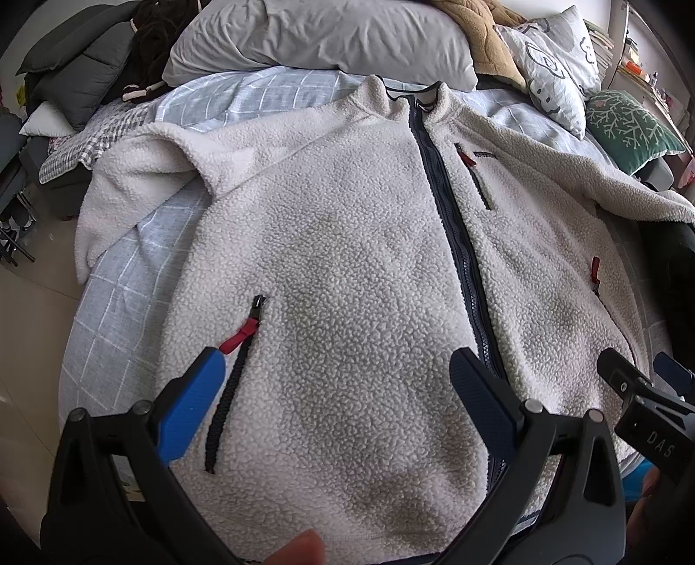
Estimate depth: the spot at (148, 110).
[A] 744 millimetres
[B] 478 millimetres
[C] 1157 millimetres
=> B
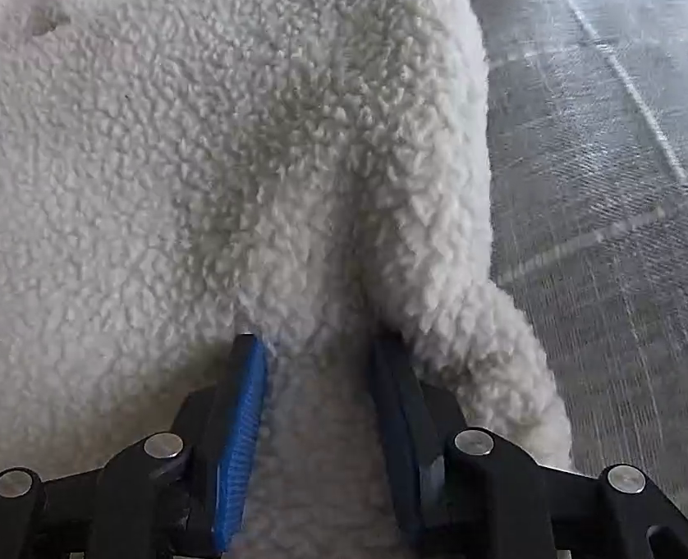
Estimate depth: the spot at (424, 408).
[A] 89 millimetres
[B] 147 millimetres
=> A
